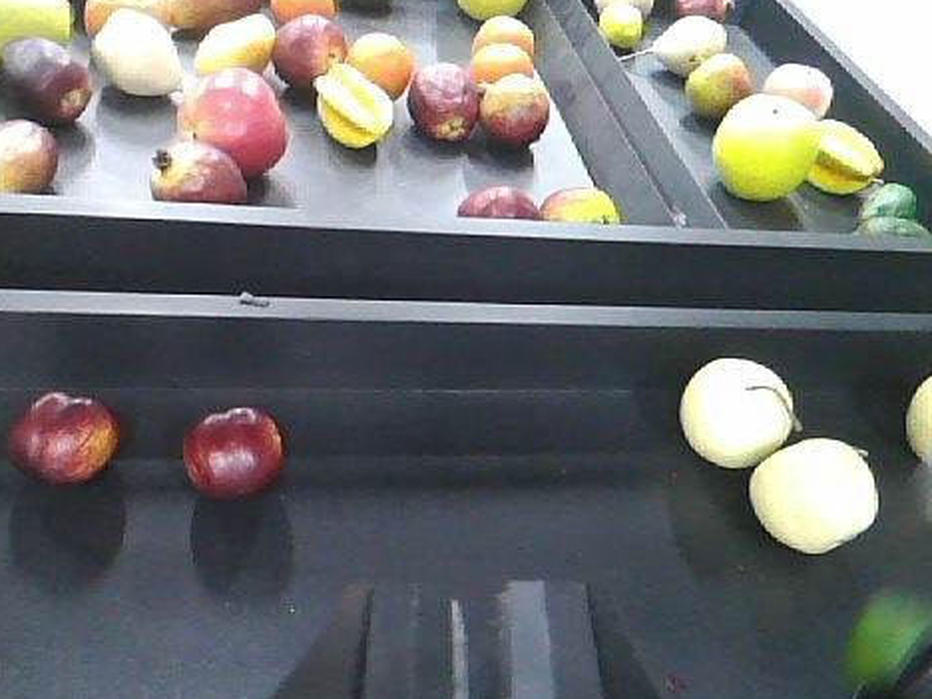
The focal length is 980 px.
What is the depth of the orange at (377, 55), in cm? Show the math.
Actual size ≈ 6.7 cm
Endpoints: (357, 39), (409, 79)
Apparent size = √((409 - 357)² + (79 - 39)²) = 66 px
Distance from the camera = focal length × actual size / apparent size = 980 × 6.7 / 66 = 99.5 cm
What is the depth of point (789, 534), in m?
0.668
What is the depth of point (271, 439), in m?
0.628
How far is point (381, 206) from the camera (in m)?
0.933
